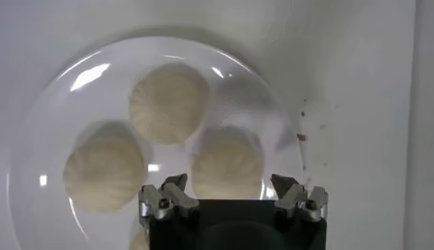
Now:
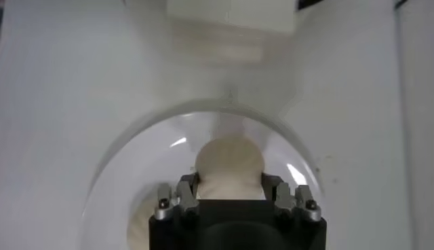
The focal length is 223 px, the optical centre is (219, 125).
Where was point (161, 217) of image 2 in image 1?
on the gripper
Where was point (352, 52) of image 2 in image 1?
out of view
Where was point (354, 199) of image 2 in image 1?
[341, 146]
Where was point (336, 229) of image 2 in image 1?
[317, 179]
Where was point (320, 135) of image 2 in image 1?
[305, 71]
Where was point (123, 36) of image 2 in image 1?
out of view
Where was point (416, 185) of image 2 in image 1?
[415, 132]
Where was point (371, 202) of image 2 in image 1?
[361, 151]
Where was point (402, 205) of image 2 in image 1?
[396, 155]
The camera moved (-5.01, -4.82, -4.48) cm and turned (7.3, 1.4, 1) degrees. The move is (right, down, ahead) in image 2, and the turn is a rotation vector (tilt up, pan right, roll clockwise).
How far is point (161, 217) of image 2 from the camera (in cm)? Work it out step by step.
In image 1: it moves with the camera, so can't triangulate
Depth ≈ 13.9 cm
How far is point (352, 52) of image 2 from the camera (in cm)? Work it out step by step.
In image 1: out of view, so can't triangulate
Depth ≈ 34.7 cm
